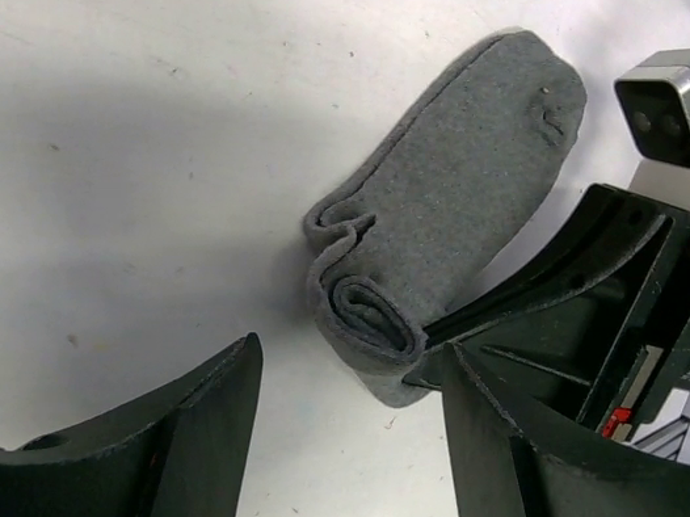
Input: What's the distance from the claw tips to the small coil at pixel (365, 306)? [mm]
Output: 47 mm
